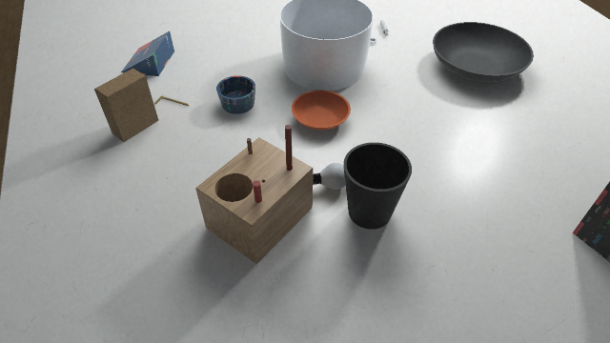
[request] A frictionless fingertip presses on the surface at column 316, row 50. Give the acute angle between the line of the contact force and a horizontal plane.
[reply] 1 degree.
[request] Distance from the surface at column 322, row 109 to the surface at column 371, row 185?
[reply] 16.4 centimetres.
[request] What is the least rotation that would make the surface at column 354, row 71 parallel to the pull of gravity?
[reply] 4 degrees.
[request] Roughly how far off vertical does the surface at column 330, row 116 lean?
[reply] 89 degrees.
